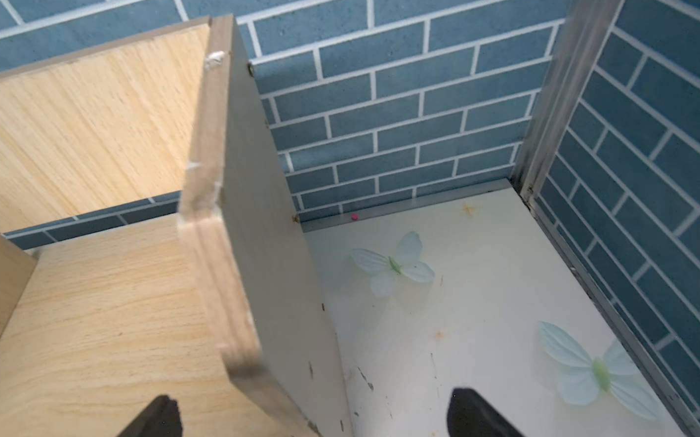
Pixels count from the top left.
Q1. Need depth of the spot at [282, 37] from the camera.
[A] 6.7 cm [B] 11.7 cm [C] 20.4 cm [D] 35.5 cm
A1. D

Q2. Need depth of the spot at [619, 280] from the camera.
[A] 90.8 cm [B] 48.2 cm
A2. B

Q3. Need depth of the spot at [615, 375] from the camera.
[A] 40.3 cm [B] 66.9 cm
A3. A

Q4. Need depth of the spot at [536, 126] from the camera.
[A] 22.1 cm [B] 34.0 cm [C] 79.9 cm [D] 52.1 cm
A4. D

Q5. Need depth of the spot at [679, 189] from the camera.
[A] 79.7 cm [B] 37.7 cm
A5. B

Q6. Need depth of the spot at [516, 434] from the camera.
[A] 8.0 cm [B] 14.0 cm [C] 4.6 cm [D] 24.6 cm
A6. A

